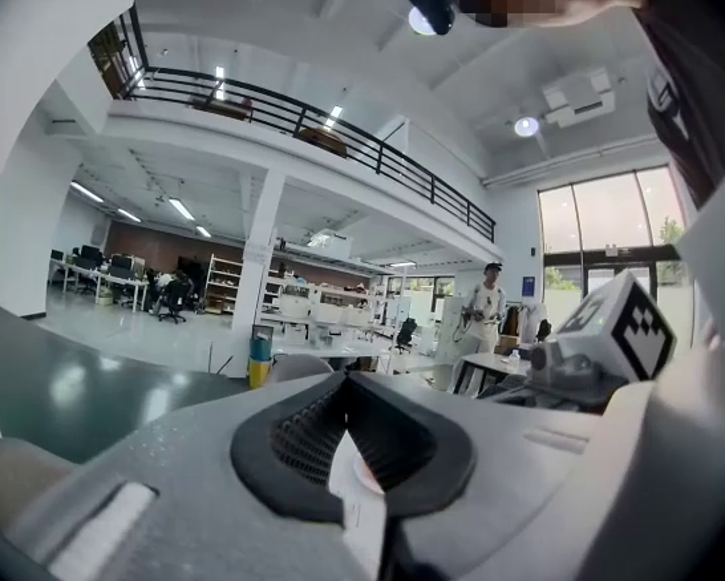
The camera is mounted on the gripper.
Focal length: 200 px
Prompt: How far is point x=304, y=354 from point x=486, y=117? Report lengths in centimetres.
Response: 643.3 centimetres

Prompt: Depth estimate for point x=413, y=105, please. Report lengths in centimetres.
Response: 329.2 centimetres

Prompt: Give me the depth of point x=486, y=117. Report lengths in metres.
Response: 3.648 metres

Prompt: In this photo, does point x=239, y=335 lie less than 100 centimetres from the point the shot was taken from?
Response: no

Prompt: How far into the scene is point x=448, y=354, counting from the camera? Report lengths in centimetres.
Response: 513.5 centimetres

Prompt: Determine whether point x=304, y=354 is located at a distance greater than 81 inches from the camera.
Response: no

